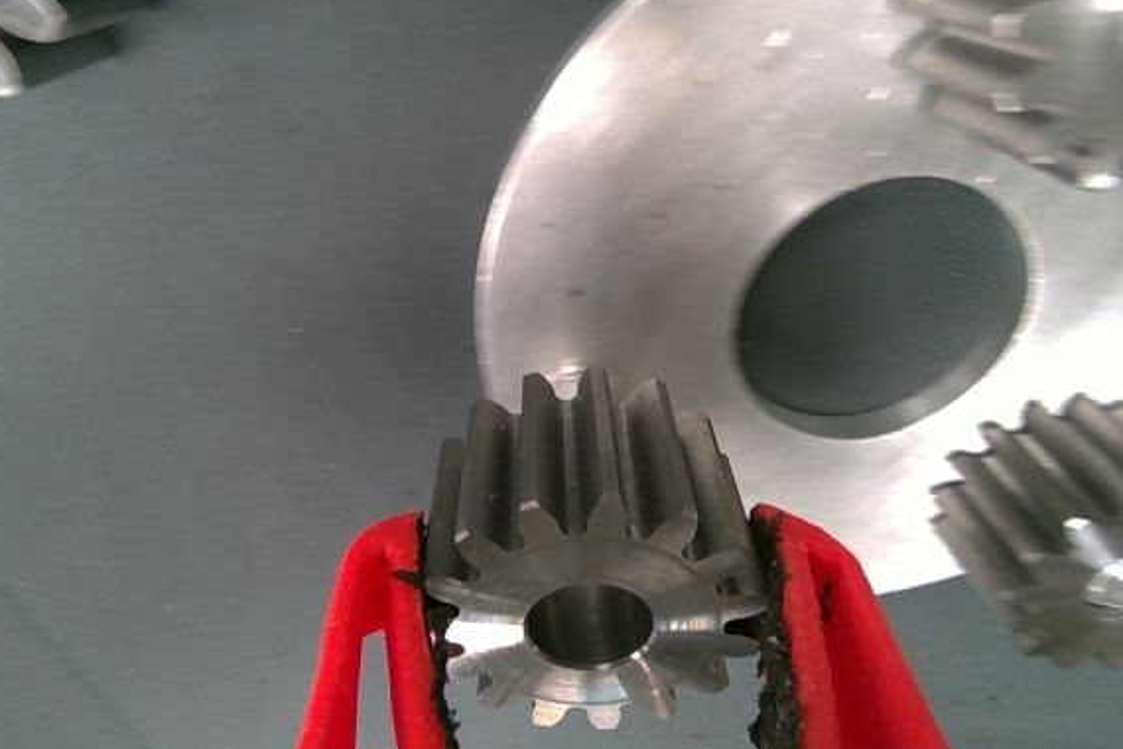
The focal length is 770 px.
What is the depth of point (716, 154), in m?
0.12
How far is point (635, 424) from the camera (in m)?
0.09
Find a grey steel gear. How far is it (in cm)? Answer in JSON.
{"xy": [592, 564], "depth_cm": 8.3}
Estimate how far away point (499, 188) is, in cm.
12.7
